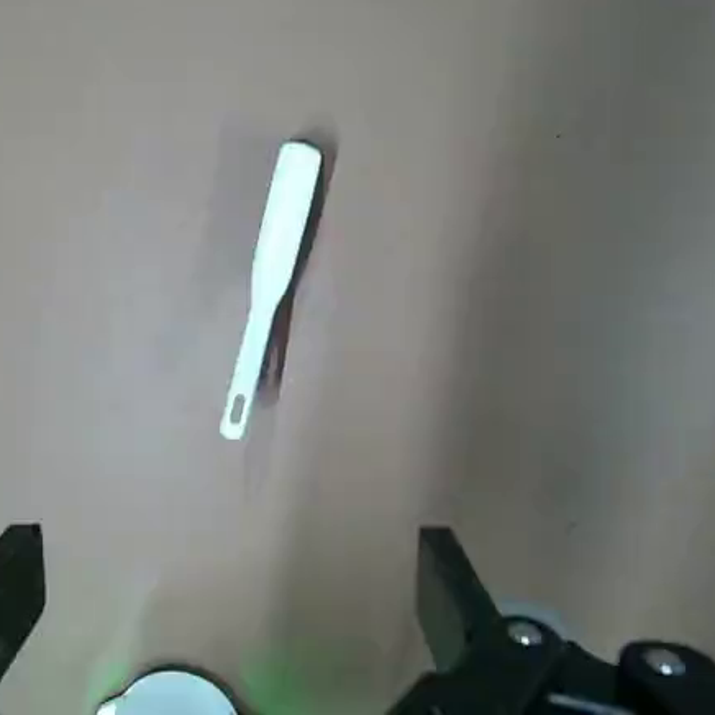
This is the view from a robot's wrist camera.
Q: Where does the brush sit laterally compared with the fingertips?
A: 0.002 metres right
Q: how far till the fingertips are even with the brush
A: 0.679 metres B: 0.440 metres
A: B: 0.440 metres
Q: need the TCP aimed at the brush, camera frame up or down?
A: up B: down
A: A: up
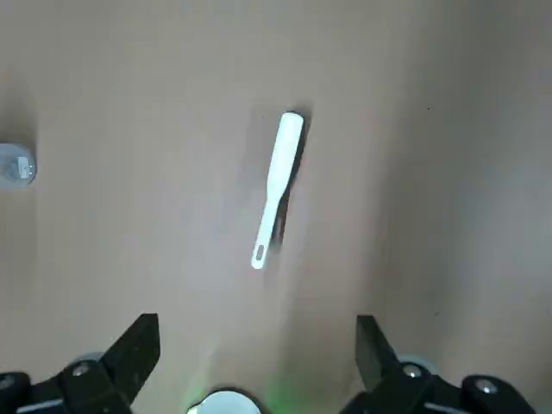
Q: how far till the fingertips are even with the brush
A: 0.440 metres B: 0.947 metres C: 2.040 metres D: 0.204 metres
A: A: 0.440 metres
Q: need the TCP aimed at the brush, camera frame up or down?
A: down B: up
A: B: up
